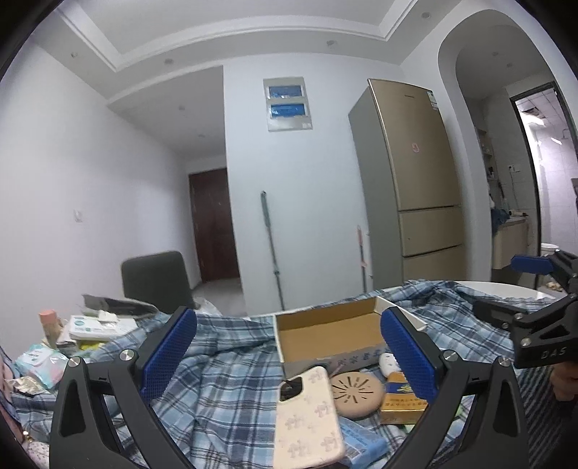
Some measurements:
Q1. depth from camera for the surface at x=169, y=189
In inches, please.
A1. About 122.6 inches.

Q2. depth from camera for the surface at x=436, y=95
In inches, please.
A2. About 47.6 inches.

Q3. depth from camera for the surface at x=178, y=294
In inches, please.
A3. About 40.6 inches.

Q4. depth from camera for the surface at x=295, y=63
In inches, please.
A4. About 56.3 inches.

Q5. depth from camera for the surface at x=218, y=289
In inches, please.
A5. About 141.8 inches.

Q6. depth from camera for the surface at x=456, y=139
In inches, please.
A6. About 46.7 inches.

